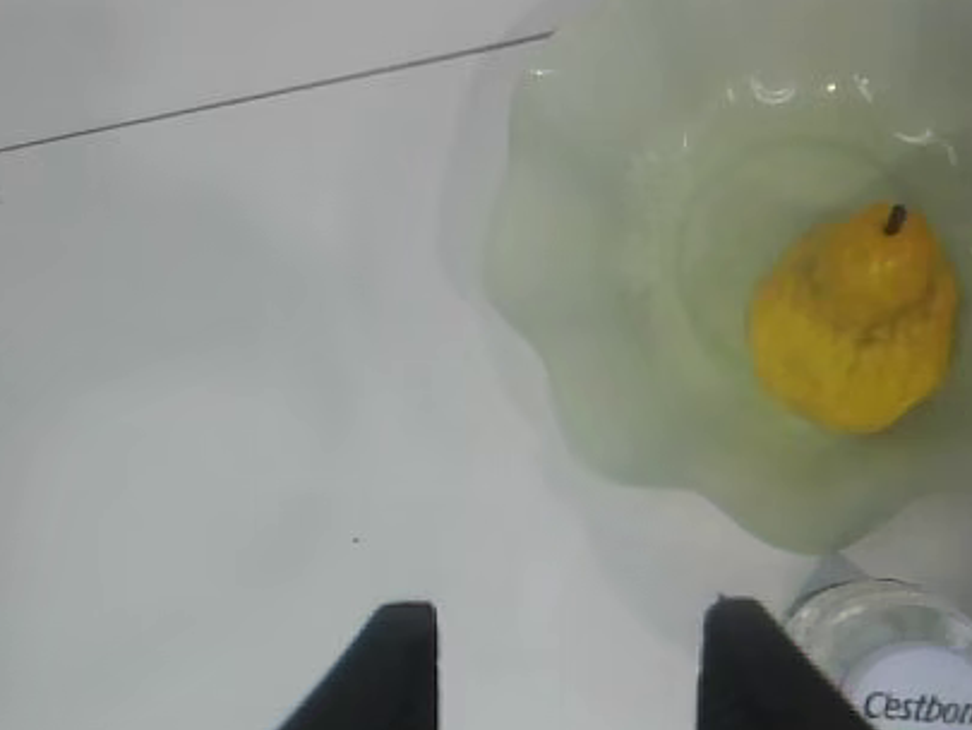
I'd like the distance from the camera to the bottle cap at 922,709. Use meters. 0.237 meters
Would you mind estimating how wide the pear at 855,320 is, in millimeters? 72 millimeters
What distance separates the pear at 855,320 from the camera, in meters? 0.363 meters
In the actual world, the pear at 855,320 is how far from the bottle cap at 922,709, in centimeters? 15.3 centimeters
